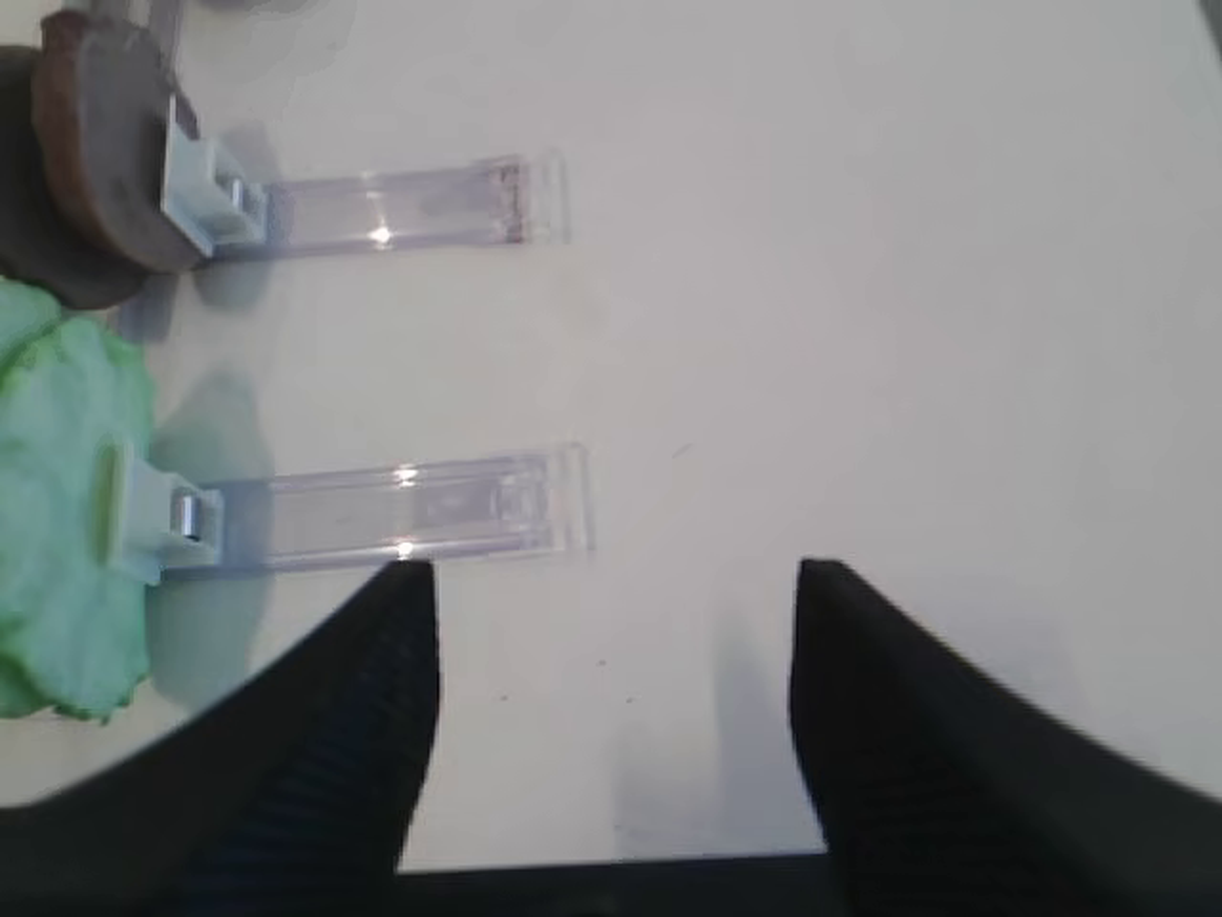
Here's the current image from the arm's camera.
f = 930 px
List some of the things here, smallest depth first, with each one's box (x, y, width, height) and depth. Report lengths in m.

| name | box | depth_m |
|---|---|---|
| green lettuce | [0, 317, 153, 401] | 0.255 |
| white plastic clip | [105, 443, 118, 142] | 0.290 |
| brown round patty | [32, 11, 170, 262] | 0.296 |
| brown round patty | [0, 46, 147, 263] | 0.308 |
| clear plastic rail | [164, 445, 428, 134] | 0.329 |
| white plastic clip | [160, 97, 107, 161] | 0.333 |
| clear plastic rail | [216, 155, 351, 105] | 0.373 |

